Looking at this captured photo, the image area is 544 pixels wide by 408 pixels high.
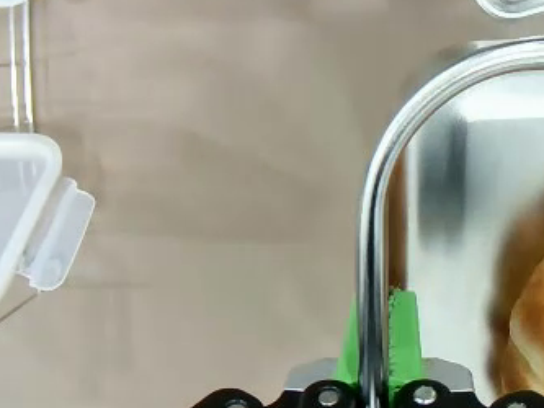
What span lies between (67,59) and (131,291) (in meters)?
0.154

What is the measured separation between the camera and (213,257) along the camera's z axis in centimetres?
37.0

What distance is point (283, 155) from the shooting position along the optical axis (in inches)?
13.66

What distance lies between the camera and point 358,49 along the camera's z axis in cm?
32.5

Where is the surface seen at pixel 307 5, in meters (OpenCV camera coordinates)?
(0.019, -0.112, 0.322)

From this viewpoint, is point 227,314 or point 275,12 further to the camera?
point 227,314

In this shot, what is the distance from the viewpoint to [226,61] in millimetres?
336

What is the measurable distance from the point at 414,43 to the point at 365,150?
2.70 inches

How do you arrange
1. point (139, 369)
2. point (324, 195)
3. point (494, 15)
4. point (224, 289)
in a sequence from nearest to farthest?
point (494, 15) < point (324, 195) < point (224, 289) < point (139, 369)

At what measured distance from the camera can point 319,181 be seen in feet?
1.143

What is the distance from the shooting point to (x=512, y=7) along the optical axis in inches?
11.87

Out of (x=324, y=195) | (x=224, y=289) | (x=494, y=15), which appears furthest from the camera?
(x=224, y=289)

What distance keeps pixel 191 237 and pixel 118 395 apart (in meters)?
0.141

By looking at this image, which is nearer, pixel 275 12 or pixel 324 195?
pixel 275 12

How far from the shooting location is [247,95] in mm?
340

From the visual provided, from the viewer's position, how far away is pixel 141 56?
34.2 cm

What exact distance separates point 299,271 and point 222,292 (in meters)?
0.052

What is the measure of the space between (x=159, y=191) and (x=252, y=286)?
82mm

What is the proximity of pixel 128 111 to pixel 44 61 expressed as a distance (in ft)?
0.217

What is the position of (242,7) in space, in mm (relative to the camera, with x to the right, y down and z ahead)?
(-19, -112, 327)

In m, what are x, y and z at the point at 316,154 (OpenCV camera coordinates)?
(0.025, -0.029, 0.344)

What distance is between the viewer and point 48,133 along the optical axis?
1.191ft

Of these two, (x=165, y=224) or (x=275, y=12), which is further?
(x=165, y=224)
